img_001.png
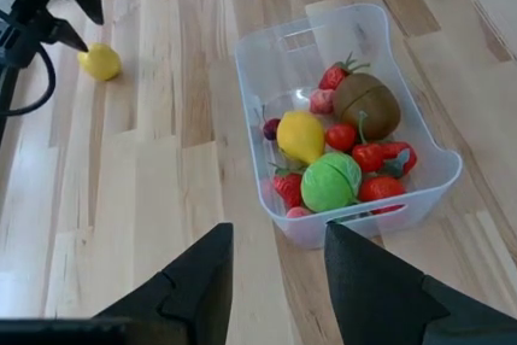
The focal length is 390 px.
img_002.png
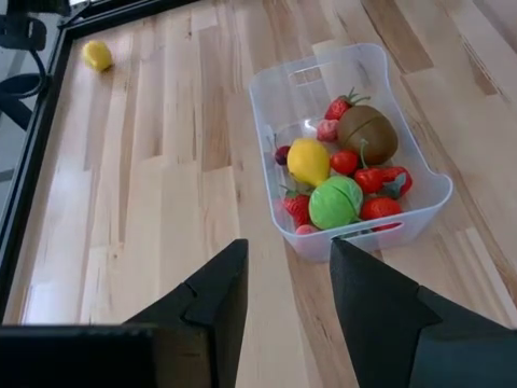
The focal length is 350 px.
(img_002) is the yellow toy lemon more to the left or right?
left

